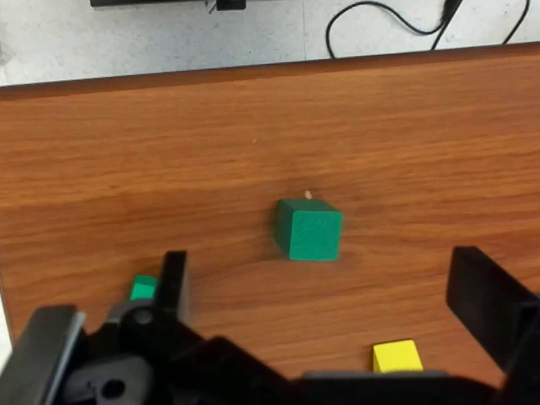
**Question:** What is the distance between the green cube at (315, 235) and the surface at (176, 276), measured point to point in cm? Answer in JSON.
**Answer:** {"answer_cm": 15.0}

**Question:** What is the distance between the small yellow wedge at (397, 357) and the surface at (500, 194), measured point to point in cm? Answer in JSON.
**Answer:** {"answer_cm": 13.0}

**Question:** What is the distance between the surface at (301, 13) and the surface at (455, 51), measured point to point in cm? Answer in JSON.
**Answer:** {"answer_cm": 72.1}

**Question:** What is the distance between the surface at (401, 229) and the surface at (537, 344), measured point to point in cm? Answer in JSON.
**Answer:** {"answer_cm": 22.9}

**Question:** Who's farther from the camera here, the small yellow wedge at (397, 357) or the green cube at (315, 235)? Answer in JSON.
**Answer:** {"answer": "small yellow wedge"}

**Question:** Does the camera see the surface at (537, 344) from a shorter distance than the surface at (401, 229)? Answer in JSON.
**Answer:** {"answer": true}

